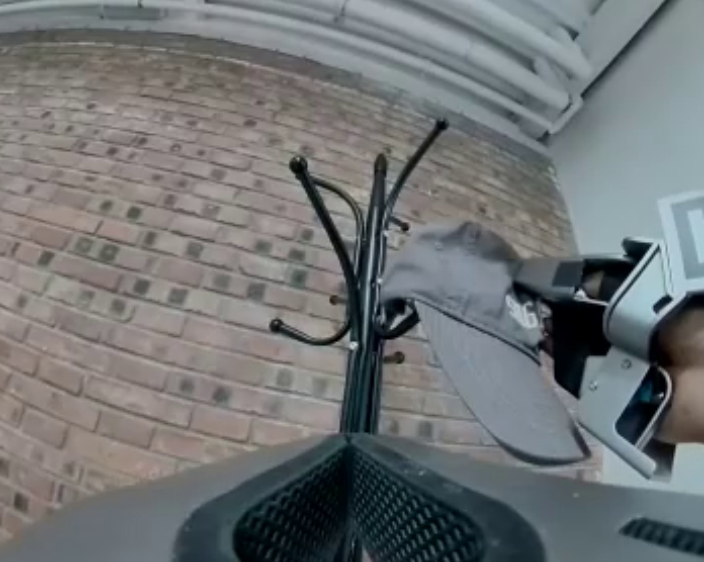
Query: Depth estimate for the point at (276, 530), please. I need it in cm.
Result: The depth of the point at (276, 530) is 6.6cm.
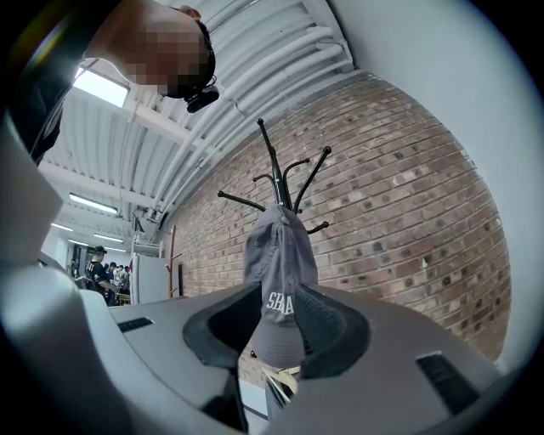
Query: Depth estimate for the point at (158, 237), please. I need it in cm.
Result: The depth of the point at (158, 237) is 280.9cm.
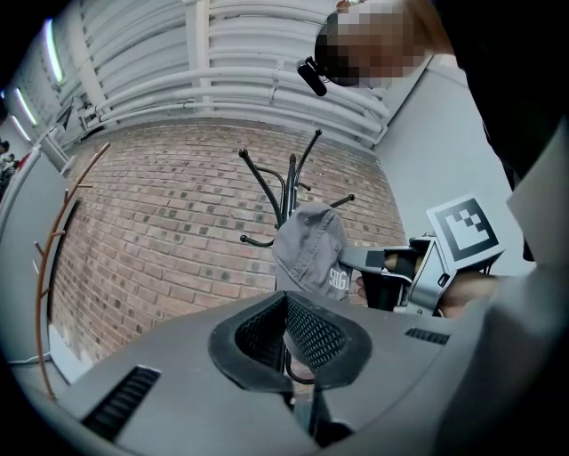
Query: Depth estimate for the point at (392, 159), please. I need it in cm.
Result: The depth of the point at (392, 159) is 102.1cm.
